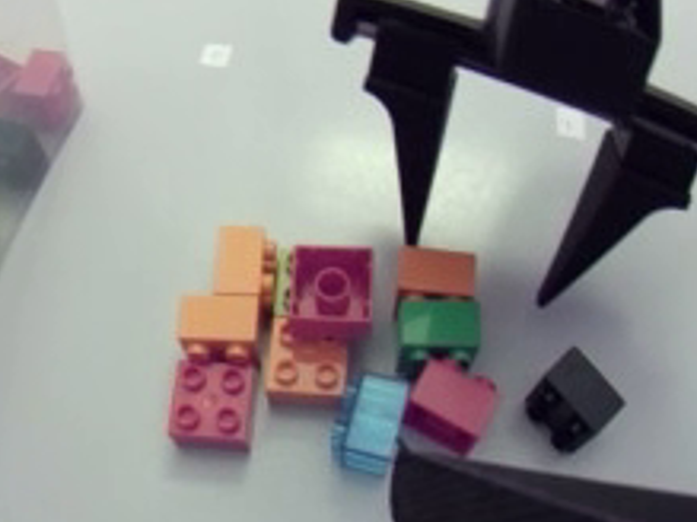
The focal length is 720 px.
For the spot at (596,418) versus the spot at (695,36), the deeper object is the spot at (695,36).
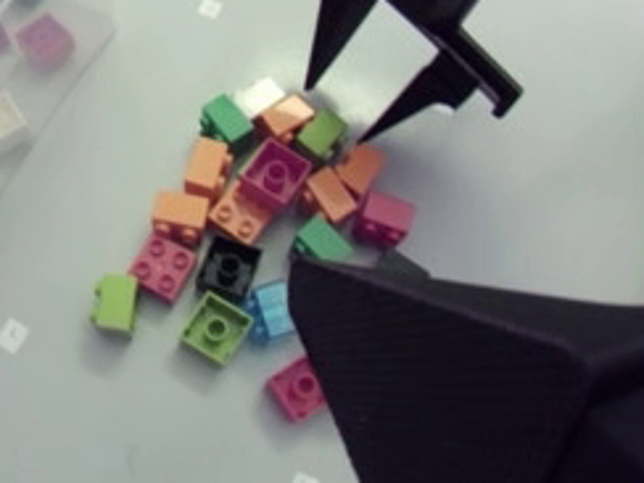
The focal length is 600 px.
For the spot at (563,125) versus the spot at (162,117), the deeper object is the spot at (563,125).
